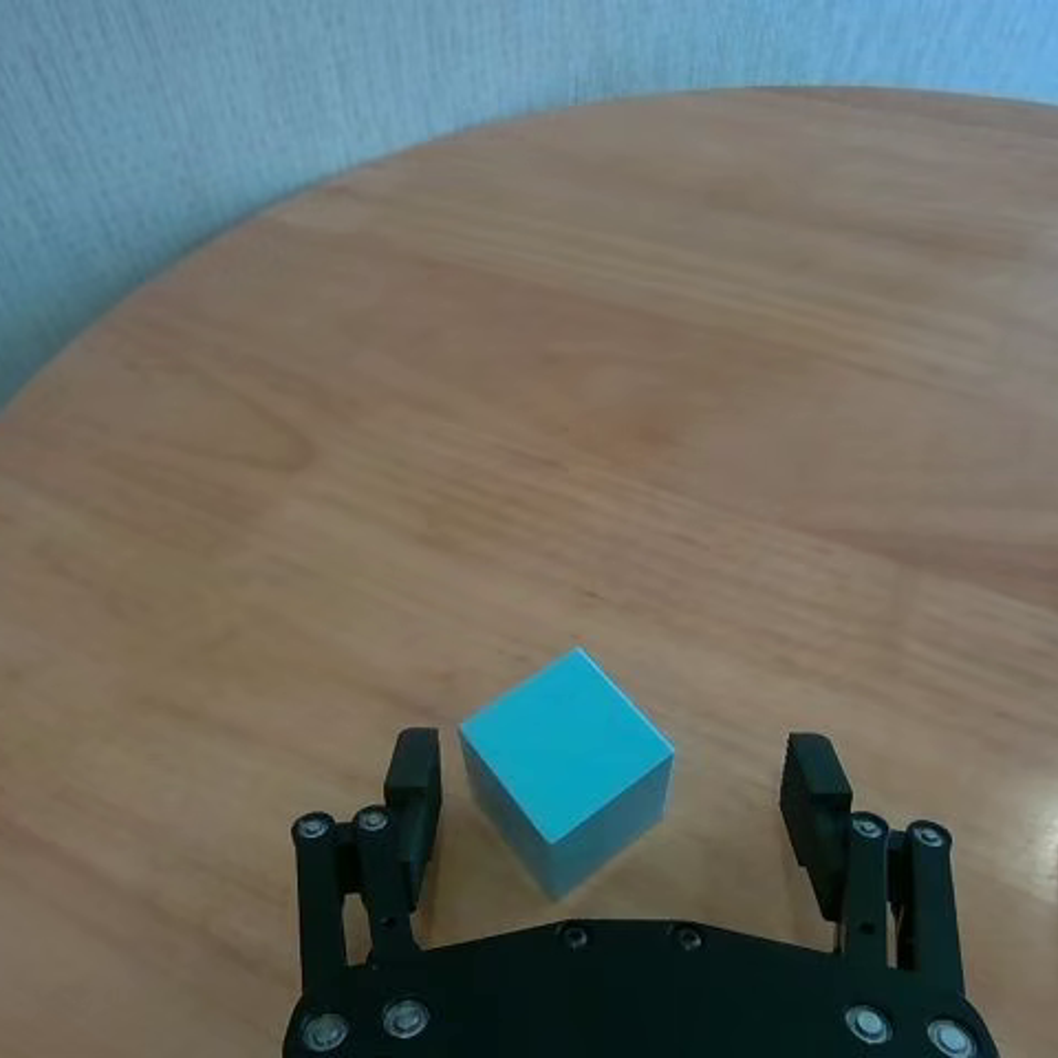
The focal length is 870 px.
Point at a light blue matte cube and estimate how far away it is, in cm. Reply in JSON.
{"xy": [565, 761], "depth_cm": 15.9}
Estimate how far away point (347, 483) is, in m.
0.248
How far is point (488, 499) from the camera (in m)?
0.243
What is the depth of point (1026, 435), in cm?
25.8
